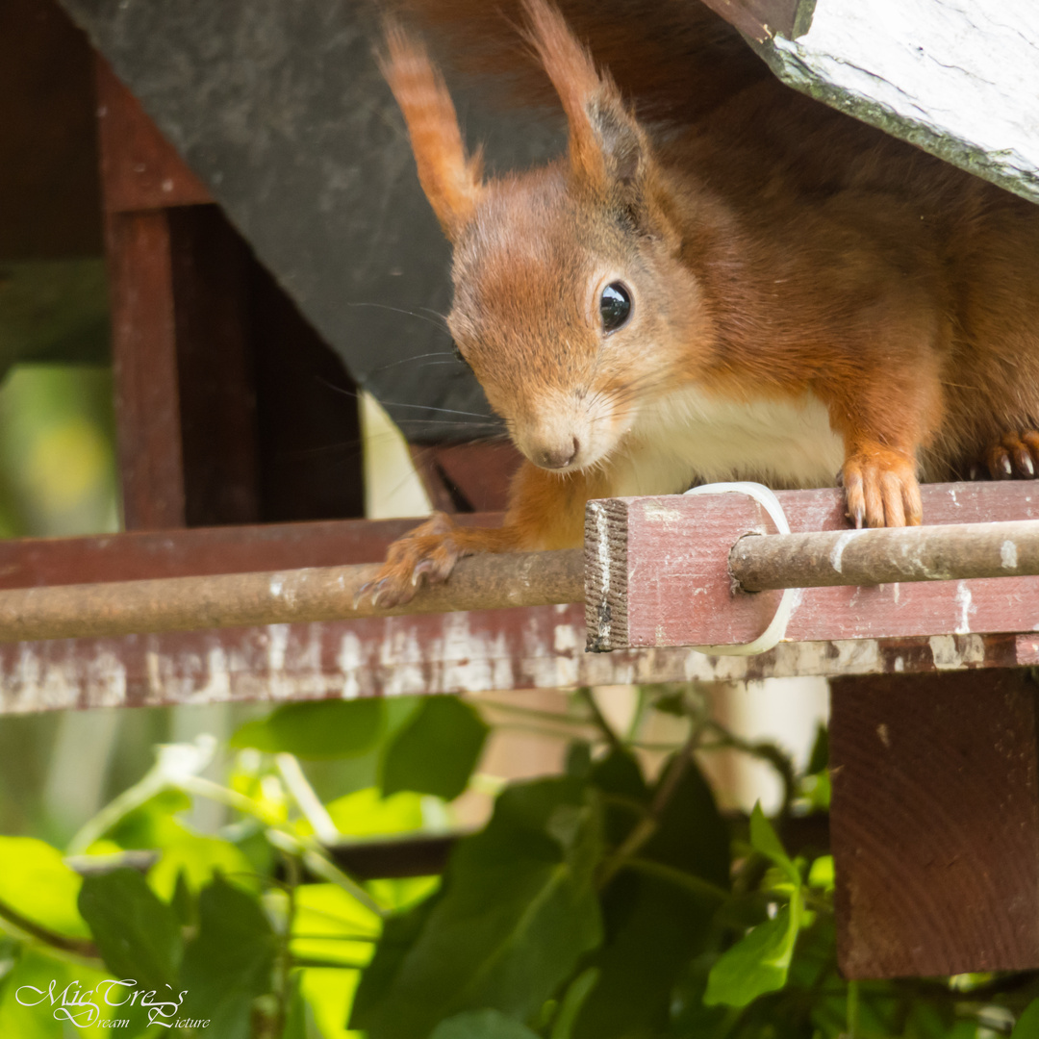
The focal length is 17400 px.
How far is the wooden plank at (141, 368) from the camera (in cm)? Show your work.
Endpoints: (135, 211), (155, 529)
True size: about 6.7 cm
Size in the image = sqrt((155 - 135)^2 + (529 - 211)^2) = 319 px
Distance from the camera = focal length * true size / size in the image = 17400 * 6.7 / 319 = 365.5 cm
